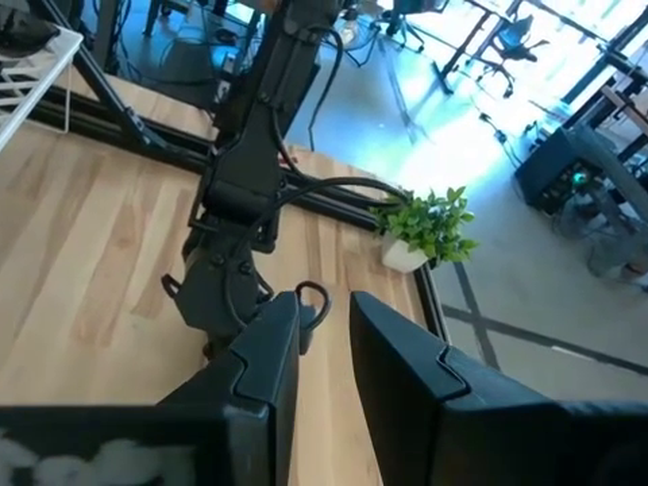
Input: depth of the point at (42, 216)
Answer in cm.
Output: roughly 51.3 cm
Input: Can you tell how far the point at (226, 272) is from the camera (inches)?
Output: roughly 13.2 in
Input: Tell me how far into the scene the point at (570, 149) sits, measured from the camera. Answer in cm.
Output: roughly 331.6 cm
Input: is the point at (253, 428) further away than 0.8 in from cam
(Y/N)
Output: Y
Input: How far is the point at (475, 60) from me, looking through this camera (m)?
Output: roughly 4.687 m
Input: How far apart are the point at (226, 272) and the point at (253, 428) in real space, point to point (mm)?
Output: roughly 298 mm
